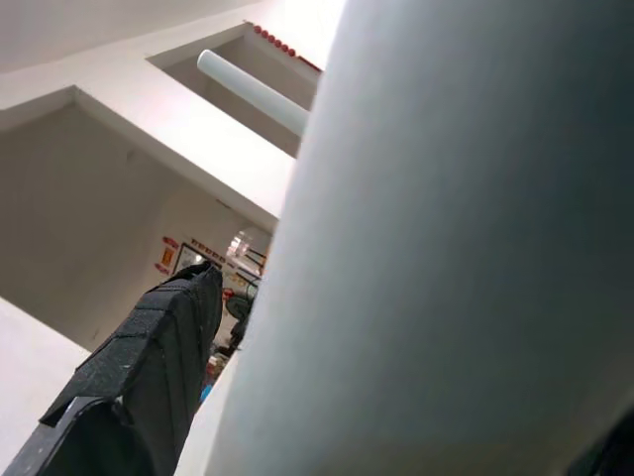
the surface at (471,123) z distance from camera	6.3 cm
real distance the surface at (186,323) to the surface at (61,396)	2.4 cm
camera range to the surface at (61,396)	6.2 cm
